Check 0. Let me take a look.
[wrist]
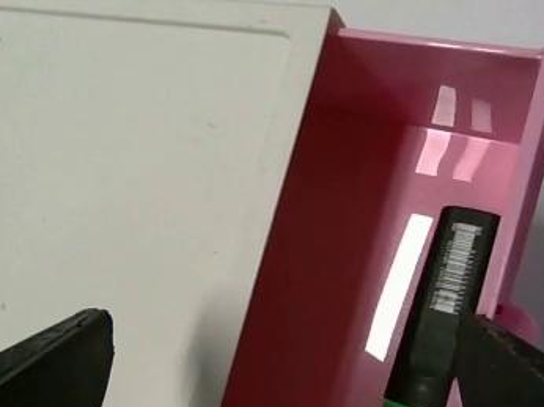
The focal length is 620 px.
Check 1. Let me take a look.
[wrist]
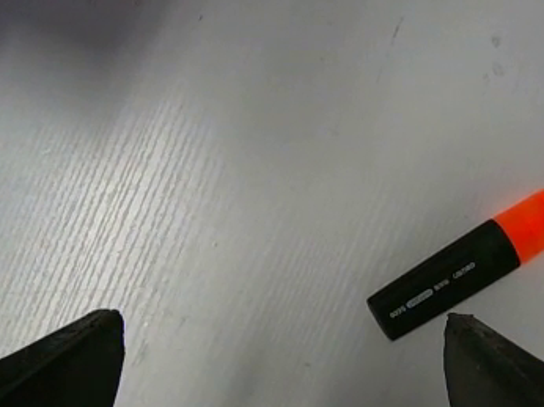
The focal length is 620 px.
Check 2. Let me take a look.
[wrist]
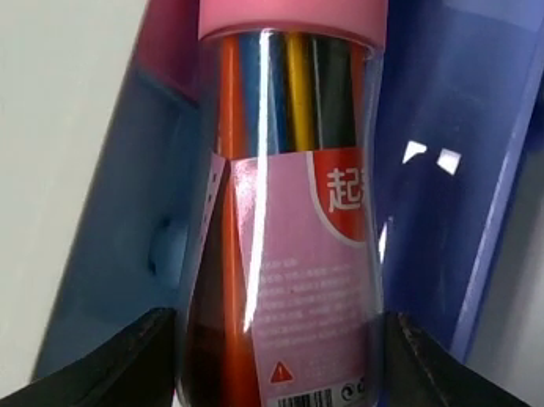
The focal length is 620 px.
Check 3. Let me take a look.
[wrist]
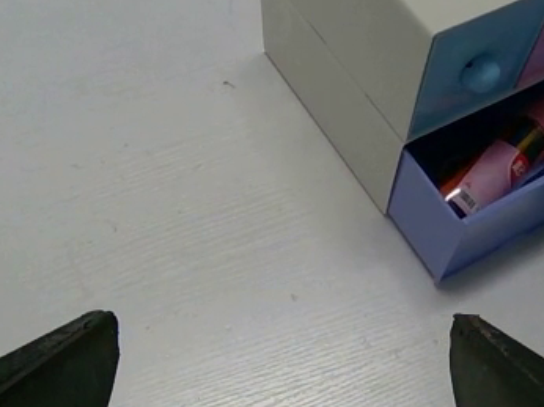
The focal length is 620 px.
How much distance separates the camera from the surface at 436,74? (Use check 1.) 31.5 cm, roughly.
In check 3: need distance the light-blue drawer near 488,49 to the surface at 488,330 It's about 21.9 cm.
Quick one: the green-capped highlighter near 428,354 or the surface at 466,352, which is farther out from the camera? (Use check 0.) The green-capped highlighter near 428,354.
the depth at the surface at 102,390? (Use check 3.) The surface at 102,390 sits about 13.9 cm away.
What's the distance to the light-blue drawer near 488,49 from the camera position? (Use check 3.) 30.6 cm or so.
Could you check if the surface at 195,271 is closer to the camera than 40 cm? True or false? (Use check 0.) true
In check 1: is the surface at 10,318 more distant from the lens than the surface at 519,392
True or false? true
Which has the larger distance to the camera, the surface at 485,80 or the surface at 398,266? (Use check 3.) I'd go with the surface at 398,266.
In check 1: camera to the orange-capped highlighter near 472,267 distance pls Approximately 28.8 cm.
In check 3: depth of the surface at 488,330 It's roughly 12.2 cm from the lens.
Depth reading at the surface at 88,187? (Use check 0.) 20.6 cm from the camera.
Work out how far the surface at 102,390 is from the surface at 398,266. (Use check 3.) Close to 27.9 cm.
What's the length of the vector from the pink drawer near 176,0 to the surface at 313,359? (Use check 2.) It's about 8.5 cm.
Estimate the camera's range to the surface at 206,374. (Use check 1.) It's roughly 28.8 cm from the lens.
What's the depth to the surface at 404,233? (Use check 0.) Somewhere near 23.3 cm.
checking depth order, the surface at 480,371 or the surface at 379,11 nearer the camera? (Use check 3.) The nearer one is the surface at 480,371.
